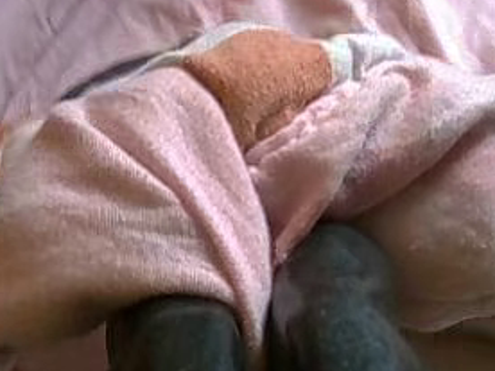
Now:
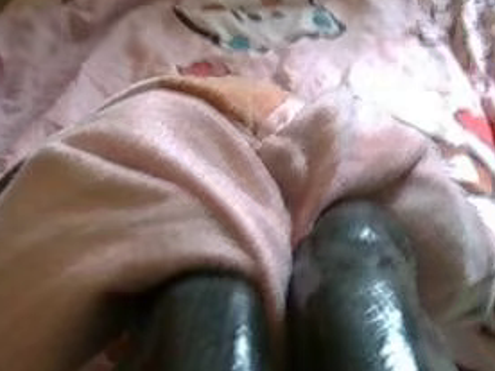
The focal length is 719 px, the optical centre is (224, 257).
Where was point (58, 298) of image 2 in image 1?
moved
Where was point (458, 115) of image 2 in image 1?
out of view
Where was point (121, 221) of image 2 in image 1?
moved
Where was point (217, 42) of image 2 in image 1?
out of view
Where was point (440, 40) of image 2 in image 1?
out of view
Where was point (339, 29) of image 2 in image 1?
out of view
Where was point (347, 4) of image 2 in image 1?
out of view
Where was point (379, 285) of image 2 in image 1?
on the gripper
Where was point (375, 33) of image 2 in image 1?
out of view
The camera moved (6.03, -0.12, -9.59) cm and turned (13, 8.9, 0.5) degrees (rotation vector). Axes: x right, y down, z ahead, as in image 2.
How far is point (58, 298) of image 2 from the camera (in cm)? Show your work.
In image 1: it moved, so can't triangulate
Depth by eye ~ 7.3 cm
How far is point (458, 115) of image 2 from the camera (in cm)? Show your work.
In image 1: out of view, so can't triangulate
Depth by eye ~ 73.9 cm
